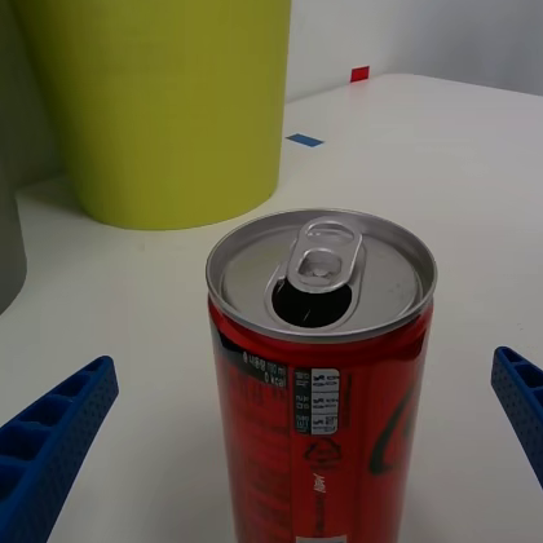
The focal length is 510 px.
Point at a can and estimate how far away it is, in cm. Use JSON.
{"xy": [319, 351], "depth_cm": 9.6}
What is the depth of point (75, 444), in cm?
11.7
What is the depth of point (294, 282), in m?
0.114
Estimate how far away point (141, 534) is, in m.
0.163
